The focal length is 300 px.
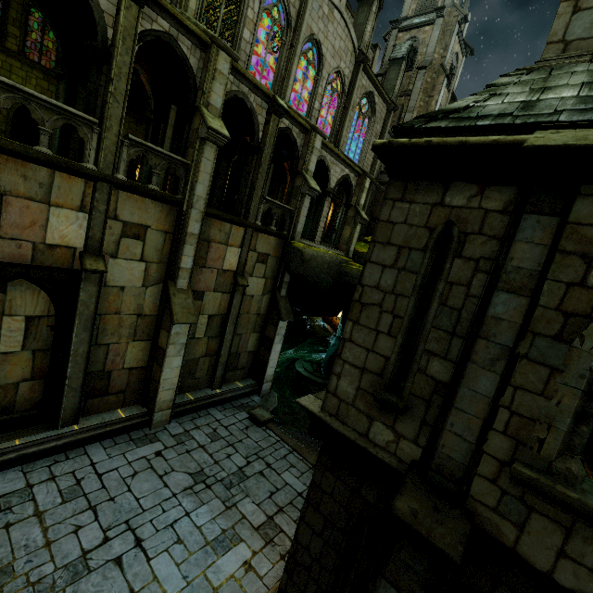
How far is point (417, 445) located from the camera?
3.97 metres

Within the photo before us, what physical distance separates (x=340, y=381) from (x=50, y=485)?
932 centimetres

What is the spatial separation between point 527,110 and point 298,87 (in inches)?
995

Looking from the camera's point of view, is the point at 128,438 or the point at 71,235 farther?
the point at 128,438

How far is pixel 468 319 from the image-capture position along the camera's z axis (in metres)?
3.68

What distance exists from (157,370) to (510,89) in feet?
40.9

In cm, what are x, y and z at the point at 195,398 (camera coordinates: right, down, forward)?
(-452, 461, 1334)

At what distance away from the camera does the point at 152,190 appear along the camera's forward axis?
9852mm

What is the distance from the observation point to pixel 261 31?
2636 cm

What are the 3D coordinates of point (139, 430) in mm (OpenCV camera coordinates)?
(-5992, 5108, 11312)

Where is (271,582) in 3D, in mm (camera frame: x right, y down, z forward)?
(-612, 7121, 7387)

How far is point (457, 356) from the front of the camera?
3664mm

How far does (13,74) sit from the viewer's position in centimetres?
1958

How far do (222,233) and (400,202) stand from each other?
9.66 m

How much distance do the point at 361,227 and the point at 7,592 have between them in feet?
91.4

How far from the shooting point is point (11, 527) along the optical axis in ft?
23.3

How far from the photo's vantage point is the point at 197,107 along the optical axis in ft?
33.9

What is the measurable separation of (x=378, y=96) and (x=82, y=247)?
24.6 m

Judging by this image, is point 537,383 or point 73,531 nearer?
point 537,383

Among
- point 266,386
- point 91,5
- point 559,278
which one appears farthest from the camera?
point 266,386

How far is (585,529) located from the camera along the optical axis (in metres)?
2.89

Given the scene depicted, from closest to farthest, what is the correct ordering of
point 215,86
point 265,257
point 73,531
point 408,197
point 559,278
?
point 559,278 → point 408,197 → point 73,531 → point 215,86 → point 265,257

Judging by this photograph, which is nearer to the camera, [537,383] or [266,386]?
[537,383]
